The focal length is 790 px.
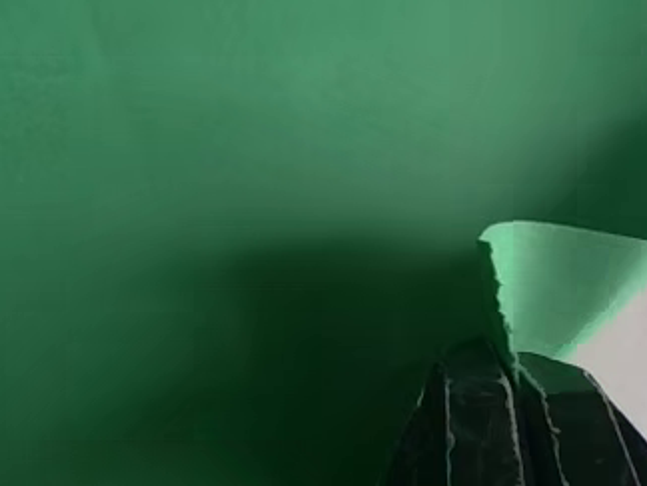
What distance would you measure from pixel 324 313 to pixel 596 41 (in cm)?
6.6

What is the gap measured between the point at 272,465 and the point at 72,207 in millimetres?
36

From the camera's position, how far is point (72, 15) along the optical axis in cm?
9.0

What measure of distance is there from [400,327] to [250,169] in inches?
1.08

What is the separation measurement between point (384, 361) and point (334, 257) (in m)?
0.015

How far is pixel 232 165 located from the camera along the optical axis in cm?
9.5

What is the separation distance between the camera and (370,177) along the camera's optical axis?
10.3 centimetres

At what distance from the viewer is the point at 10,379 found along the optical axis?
8.2 cm

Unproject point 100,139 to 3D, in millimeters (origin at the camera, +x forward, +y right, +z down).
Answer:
(89, -24, -11)

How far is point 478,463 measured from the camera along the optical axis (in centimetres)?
6.6

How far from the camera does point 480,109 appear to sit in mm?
112

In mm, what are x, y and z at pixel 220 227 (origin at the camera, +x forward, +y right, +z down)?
(93, -12, -2)

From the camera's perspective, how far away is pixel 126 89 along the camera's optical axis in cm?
9.1

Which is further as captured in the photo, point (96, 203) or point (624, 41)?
point (624, 41)

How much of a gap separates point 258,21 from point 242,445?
51mm

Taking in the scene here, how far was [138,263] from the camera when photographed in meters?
0.089

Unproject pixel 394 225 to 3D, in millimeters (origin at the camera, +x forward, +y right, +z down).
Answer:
(103, 10, -2)

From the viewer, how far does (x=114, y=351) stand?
0.087 m

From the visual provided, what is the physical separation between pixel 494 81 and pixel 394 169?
23 millimetres

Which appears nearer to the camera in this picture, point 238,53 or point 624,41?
point 238,53
